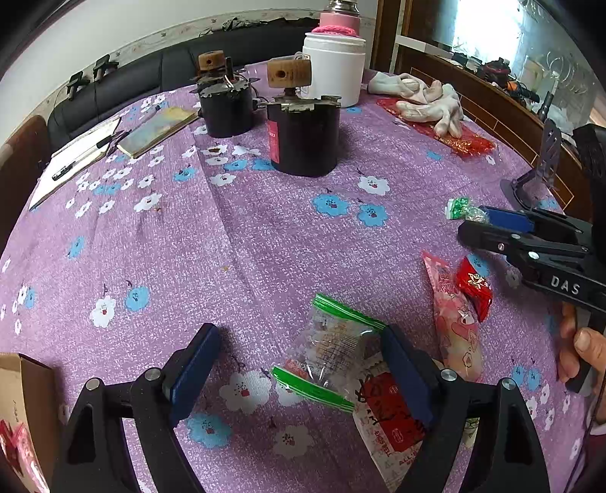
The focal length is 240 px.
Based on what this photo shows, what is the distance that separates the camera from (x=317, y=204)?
0.542ft

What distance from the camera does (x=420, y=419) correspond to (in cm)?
5.7

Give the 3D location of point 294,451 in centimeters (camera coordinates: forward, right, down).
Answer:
(8.0, -0.4, 9.8)

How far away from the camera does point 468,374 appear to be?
0.084 metres

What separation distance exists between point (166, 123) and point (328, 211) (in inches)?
10.25

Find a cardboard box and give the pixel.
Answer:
(21,384)

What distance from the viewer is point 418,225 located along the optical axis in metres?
0.161

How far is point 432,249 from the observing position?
150mm

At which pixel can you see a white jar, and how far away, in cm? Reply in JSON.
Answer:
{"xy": [334, 71], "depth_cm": 23.1}

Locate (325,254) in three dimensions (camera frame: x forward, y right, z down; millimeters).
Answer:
(143, 14, 5)

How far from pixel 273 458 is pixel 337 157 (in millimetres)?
221

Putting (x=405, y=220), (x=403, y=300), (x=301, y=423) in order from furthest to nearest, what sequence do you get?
(x=405, y=220)
(x=403, y=300)
(x=301, y=423)

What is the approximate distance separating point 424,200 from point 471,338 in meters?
0.122

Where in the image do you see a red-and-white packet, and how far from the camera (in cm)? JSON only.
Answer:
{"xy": [388, 414], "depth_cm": 8.3}

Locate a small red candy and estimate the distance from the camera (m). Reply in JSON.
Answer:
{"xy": [475, 285], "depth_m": 0.121}

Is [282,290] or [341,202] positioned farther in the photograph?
[341,202]

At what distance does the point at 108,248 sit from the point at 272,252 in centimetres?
13.6

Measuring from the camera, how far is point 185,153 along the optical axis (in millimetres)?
206

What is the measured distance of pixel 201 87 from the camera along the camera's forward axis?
222mm

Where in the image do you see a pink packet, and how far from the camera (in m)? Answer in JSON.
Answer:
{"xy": [456, 323], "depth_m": 0.100}

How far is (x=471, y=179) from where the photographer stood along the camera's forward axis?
0.585 ft

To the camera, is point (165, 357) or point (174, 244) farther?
point (174, 244)
